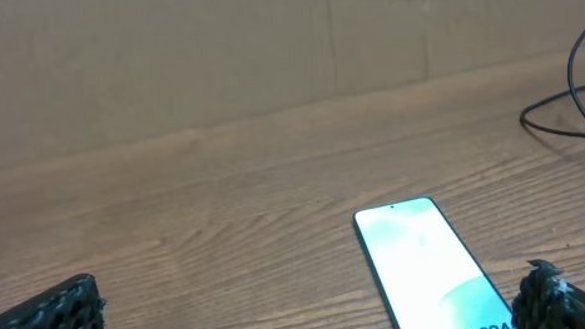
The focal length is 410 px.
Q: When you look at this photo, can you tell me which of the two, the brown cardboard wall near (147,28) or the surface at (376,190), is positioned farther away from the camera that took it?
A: The brown cardboard wall near (147,28)
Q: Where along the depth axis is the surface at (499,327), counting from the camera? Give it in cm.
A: 25.7 centimetres
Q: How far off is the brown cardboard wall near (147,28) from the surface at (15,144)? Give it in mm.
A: 263 millimetres
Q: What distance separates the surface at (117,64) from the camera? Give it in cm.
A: 56.5 centimetres
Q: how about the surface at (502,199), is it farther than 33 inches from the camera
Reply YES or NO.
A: NO
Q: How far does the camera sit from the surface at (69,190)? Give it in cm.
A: 51.5 centimetres
